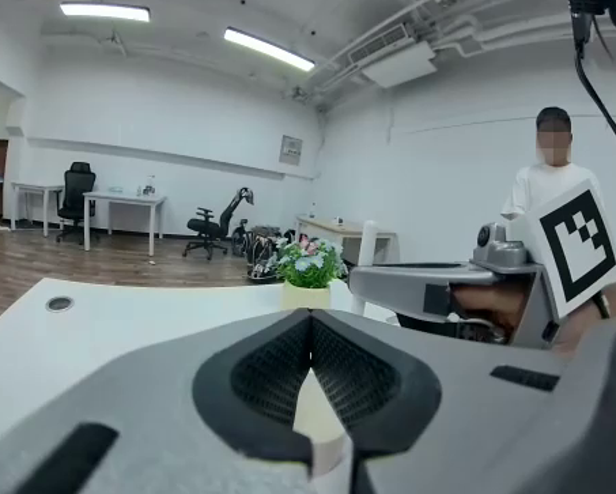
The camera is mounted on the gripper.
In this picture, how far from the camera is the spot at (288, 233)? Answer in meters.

3.598 meters

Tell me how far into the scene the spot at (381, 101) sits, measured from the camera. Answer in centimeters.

276.9 centimeters

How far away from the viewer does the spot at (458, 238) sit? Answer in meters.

2.069 meters

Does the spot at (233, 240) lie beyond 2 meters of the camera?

yes

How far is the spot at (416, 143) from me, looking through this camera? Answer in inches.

93.9 inches

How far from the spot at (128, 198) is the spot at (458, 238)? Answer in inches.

167.1 inches

